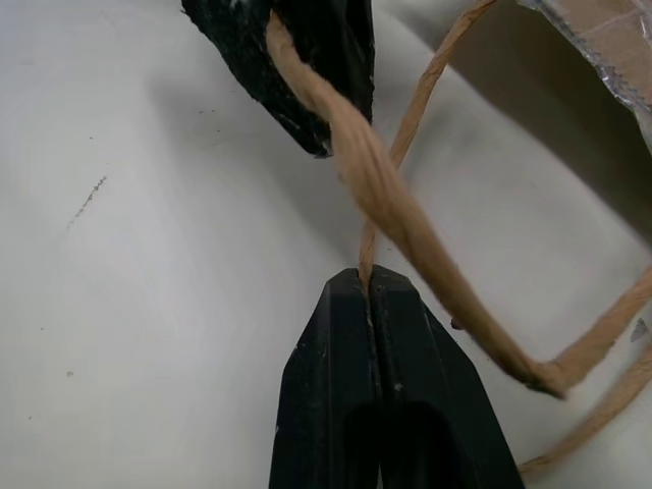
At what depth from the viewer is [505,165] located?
120mm

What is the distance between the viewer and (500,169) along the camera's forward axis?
0.119 metres

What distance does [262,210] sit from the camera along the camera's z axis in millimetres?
115

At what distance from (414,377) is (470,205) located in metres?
0.069

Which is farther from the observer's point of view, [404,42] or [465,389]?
[404,42]

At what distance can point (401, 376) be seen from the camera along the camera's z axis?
61 millimetres

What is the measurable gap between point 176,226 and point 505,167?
9.8 cm

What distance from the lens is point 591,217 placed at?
114 mm

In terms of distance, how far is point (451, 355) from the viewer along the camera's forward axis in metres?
0.066

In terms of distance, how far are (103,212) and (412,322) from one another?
97 mm

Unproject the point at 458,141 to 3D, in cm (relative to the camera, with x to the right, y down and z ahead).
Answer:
(4.1, -3.1, 12.1)

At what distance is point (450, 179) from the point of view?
4.64 inches

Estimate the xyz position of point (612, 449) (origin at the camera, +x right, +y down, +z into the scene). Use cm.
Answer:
(6.4, 4.6, 8.8)

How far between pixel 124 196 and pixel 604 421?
13.6cm

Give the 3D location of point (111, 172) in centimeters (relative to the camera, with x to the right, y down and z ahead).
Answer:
(-6.5, -2.2, 12.3)

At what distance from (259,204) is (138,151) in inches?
1.75

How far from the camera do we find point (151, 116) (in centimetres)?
12.8

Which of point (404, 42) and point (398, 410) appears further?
point (404, 42)

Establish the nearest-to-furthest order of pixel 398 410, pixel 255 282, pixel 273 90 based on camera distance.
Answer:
pixel 398 410, pixel 273 90, pixel 255 282

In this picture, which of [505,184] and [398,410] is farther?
[505,184]

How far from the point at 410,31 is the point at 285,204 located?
73 millimetres

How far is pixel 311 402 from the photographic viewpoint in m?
0.060

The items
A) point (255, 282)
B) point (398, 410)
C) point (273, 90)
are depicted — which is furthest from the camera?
point (255, 282)
